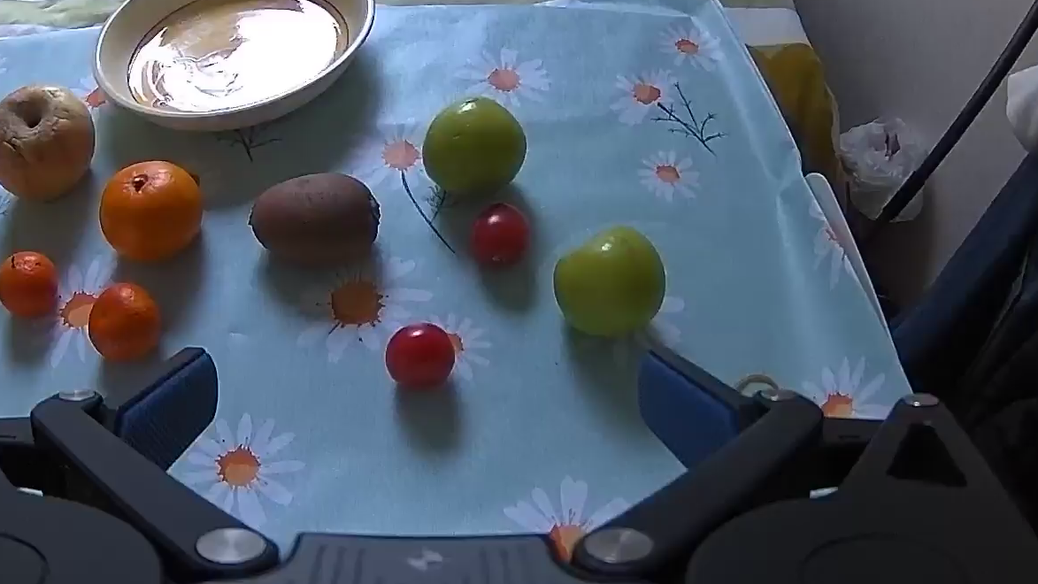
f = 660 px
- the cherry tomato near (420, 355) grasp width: 3 centimetres.
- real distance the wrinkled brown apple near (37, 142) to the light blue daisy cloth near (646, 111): 38 centimetres.
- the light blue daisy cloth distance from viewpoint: 42 centimetres.
